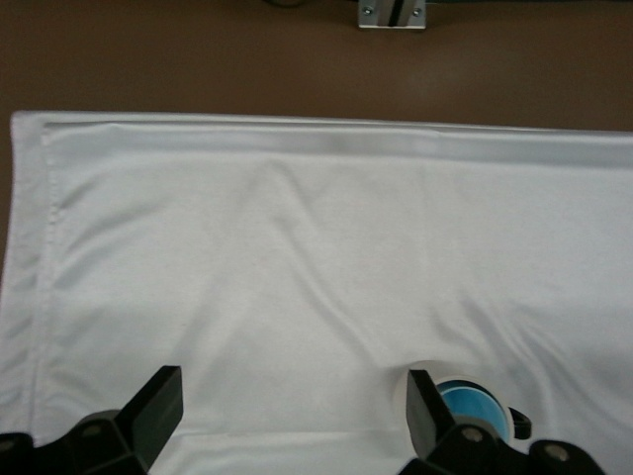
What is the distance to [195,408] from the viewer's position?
417 mm

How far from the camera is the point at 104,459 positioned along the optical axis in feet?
0.290

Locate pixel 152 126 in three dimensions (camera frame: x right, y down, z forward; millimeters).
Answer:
(-196, -136, 448)

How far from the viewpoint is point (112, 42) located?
0.465 metres

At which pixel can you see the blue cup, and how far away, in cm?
[474, 404], 33.4 cm

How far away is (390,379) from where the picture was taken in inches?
16.53

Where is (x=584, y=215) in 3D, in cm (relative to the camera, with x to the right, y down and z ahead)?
(30.4, -3.1, 43.6)

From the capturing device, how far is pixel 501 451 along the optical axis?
4.05 inches

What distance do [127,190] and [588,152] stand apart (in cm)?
54.0

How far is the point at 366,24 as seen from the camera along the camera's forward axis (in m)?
0.460

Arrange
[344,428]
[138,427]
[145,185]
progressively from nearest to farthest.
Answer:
[138,427]
[344,428]
[145,185]

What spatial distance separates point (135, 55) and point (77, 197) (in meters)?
0.185

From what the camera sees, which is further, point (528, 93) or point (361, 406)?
point (528, 93)

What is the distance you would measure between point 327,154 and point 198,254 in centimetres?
18.8

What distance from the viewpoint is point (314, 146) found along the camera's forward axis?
0.446 m

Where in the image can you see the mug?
(403, 389)

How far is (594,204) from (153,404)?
49.5 centimetres

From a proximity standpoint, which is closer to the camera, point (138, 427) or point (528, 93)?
point (138, 427)

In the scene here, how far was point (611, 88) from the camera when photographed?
0.451 metres
